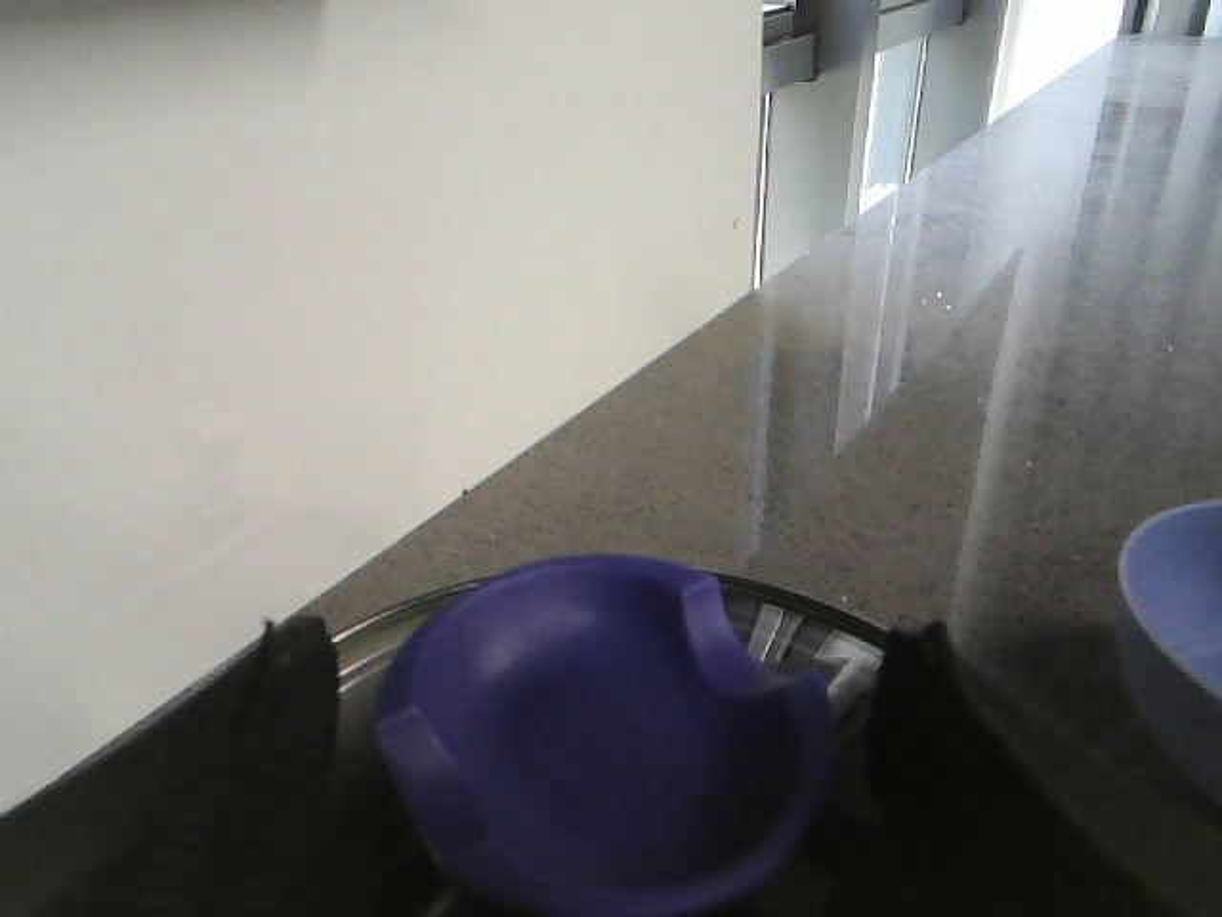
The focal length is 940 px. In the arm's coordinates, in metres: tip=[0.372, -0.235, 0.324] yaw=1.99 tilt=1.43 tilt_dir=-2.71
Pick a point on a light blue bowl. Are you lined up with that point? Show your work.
Light blue bowl: pixel (1177, 660)
Spot straight below the gripper: (616, 775)
Error right in the picture: about 0.171 m
Error up in the picture: about 0.138 m
Picture right, in the arm's axes = (cos(yaw), sin(yaw)) = (cos(1.99), sin(1.99)) = (-0.407, 0.913)
Picture up, in the arm's axes = (-sin(yaw), cos(yaw)) = (-0.913, -0.407)
Move = error right * picture right + error up * picture up = 0.171 * (-0.407, 0.913) + 0.138 * (-0.913, -0.407) = (-0.196, 0.100) m
Goal = tip + move = (0.372, -0.235) + (-0.196, 0.100) = (0.176, -0.135) m
Distance to move = sqrt((-0.196)^2 + 0.100^2) = 0.220 m
Lined up (within 0.02 m)? 0.220 >= 0.02, so no
